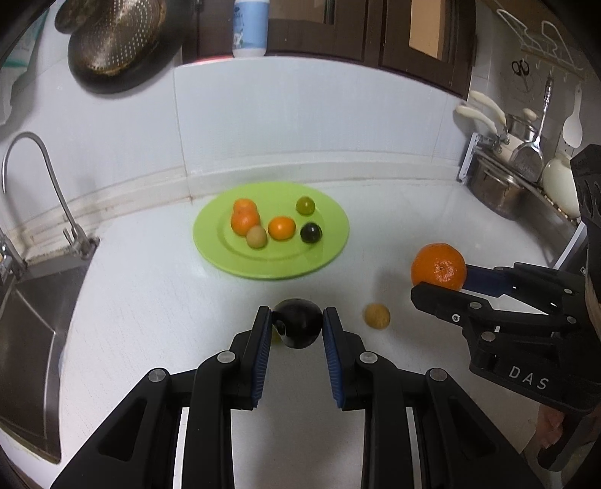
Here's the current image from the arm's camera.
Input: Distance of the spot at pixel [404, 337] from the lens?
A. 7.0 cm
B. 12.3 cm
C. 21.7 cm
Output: C.
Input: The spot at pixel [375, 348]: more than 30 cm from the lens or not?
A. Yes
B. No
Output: B.
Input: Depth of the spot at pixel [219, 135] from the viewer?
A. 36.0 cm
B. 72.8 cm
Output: A.
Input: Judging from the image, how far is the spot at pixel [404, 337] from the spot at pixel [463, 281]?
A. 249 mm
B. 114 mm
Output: B.
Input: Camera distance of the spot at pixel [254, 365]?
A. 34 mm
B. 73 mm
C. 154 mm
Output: B.
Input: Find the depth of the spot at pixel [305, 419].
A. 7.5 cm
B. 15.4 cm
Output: B.
